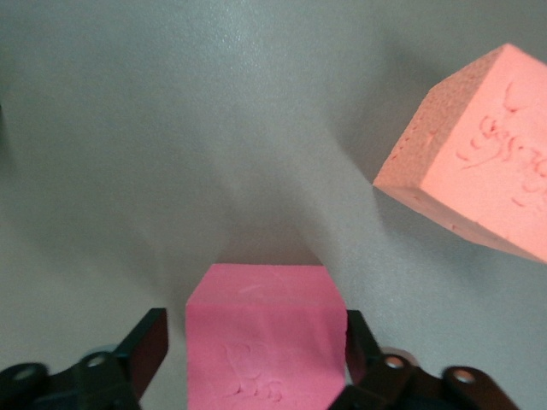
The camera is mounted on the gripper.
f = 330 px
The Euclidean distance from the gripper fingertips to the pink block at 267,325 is 0.05 metres.
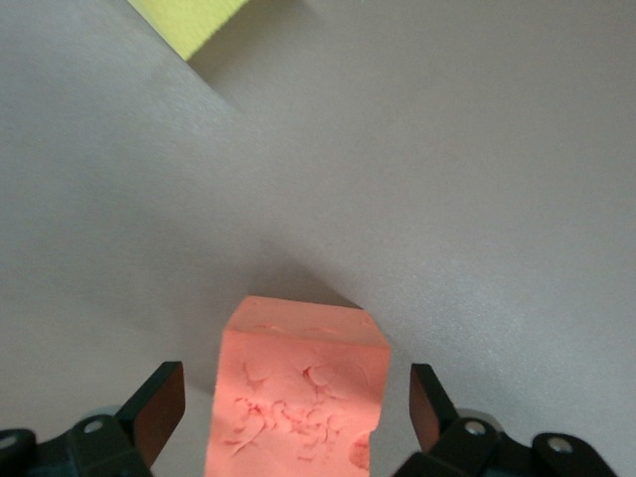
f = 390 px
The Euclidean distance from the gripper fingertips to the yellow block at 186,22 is 0.16 metres.
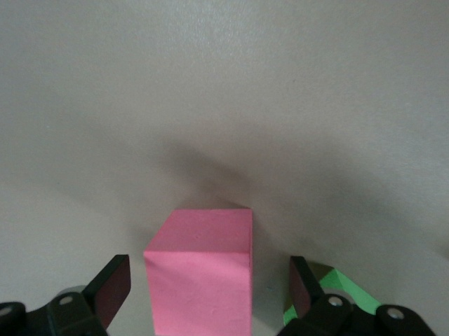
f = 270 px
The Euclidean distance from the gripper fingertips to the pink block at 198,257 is 0.03 metres.
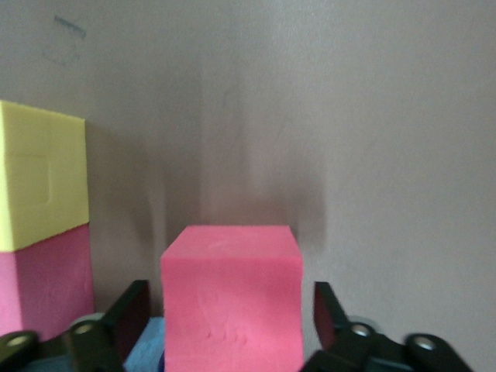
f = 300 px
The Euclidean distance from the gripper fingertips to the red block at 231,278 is 0.05 metres.
